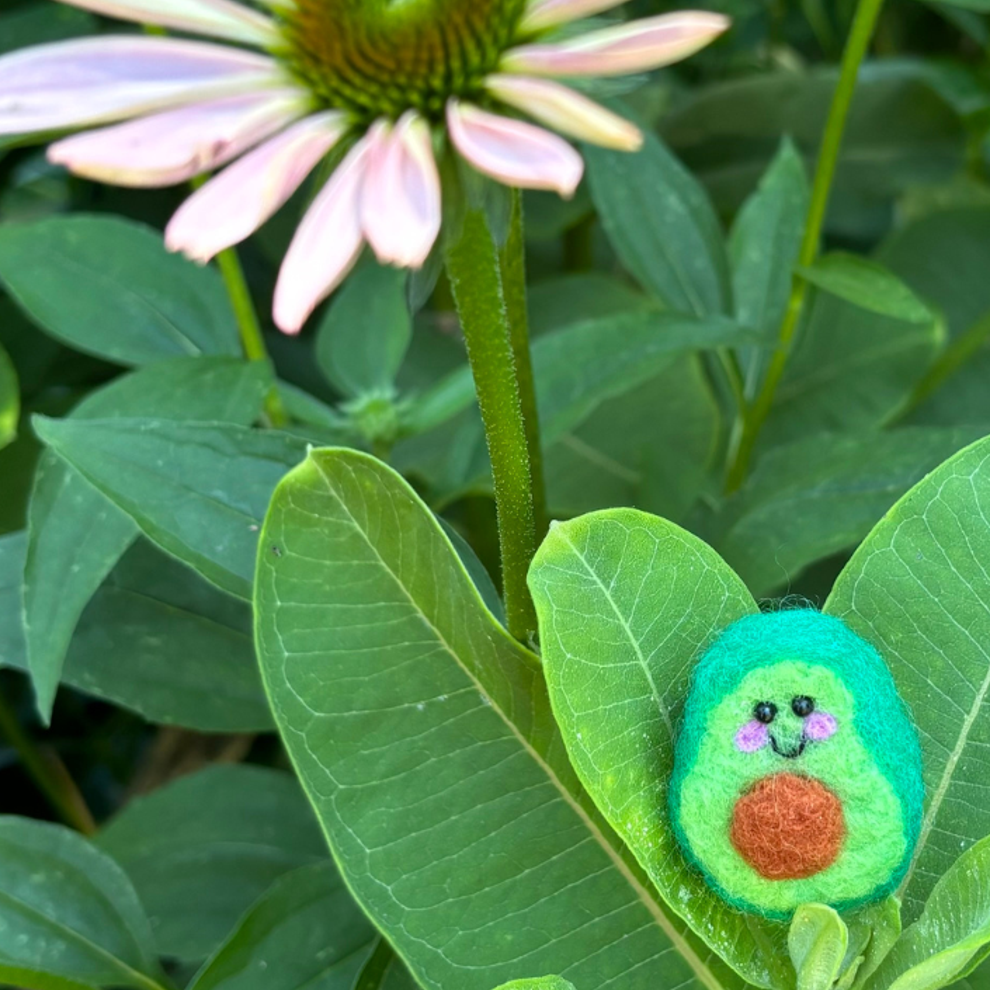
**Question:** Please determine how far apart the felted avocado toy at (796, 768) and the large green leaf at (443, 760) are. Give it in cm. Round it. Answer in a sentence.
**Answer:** The felted avocado toy at (796, 768) and the large green leaf at (443, 760) sit about 6 cm from each other.

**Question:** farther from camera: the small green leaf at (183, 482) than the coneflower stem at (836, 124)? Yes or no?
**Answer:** No.

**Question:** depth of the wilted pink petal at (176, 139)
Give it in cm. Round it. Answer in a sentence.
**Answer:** Judging by eye, the wilted pink petal at (176, 139) is 25 cm from the camera.

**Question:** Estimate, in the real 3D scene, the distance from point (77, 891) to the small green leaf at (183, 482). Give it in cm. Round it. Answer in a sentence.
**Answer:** The actual distance between point (77, 891) and the small green leaf at (183, 482) is close to 11 cm.

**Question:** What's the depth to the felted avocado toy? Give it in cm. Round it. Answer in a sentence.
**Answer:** Seen from the camera, the felted avocado toy lies at a depth of 28 cm.

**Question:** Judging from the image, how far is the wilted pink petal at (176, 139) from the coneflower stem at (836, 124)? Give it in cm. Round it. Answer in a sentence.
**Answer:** The straight-line distance between the wilted pink petal at (176, 139) and the coneflower stem at (836, 124) is 19 cm.

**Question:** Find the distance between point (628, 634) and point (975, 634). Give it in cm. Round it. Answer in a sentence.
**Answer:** Between point (628, 634) and point (975, 634), the distance is 6 cm.

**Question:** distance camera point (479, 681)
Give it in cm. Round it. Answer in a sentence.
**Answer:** Point (479, 681) appears at a camera distance of 31 cm.

